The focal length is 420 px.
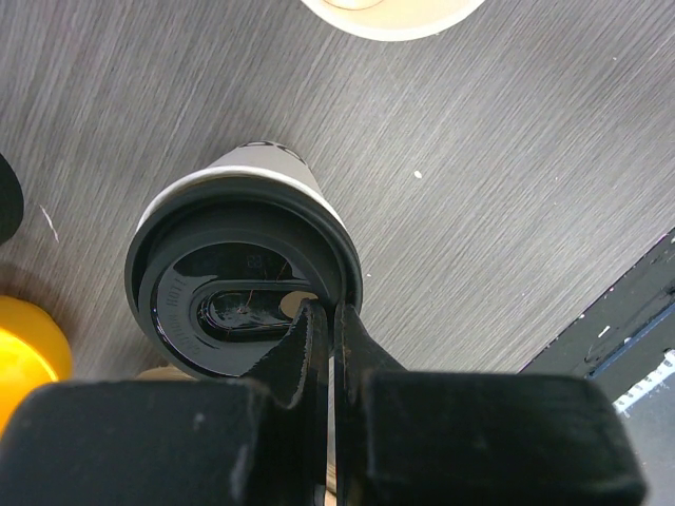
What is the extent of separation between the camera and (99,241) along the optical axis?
0.273m

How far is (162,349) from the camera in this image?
0.159 metres

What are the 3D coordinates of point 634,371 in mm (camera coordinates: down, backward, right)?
(106, -371, 268)

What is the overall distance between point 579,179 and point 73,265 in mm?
351

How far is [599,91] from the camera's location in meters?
0.255

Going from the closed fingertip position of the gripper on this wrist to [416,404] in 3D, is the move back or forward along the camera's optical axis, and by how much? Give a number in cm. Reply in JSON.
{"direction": "back", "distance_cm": 11.7}

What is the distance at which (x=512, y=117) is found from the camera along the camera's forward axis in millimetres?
258

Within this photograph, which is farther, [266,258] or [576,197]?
[576,197]

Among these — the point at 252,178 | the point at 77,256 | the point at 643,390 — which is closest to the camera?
the point at 252,178

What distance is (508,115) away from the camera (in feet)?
0.845

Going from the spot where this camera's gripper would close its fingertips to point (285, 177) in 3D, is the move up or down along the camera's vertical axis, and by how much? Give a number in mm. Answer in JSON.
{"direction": "up", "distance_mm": 46}

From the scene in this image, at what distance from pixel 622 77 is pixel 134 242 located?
0.289 meters

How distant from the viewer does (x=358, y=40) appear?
0.231 meters

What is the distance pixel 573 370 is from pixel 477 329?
10.9 cm

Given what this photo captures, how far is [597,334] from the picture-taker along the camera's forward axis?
13.71 inches

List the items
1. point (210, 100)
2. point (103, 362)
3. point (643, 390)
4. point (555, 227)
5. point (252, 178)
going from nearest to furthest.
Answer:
1. point (252, 178)
2. point (210, 100)
3. point (555, 227)
4. point (103, 362)
5. point (643, 390)

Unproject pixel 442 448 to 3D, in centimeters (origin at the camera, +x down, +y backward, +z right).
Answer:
(1.4, -3.1, 0.8)

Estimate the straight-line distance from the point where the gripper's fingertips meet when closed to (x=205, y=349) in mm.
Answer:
53

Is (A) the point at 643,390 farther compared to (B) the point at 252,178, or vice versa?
(A) the point at 643,390

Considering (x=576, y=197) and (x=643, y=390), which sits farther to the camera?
(x=643, y=390)

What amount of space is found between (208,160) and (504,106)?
0.186m

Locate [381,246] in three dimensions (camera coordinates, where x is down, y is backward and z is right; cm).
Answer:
(-0.6, -29.3, 3.0)

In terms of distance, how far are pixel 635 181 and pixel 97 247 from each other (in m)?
0.372

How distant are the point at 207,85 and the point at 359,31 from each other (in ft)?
0.439

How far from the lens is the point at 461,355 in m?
0.348

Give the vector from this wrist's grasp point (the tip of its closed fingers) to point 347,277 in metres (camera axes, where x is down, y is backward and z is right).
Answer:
(-0.010, -0.009, 0.007)

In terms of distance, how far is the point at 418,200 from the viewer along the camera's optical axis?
0.279 meters
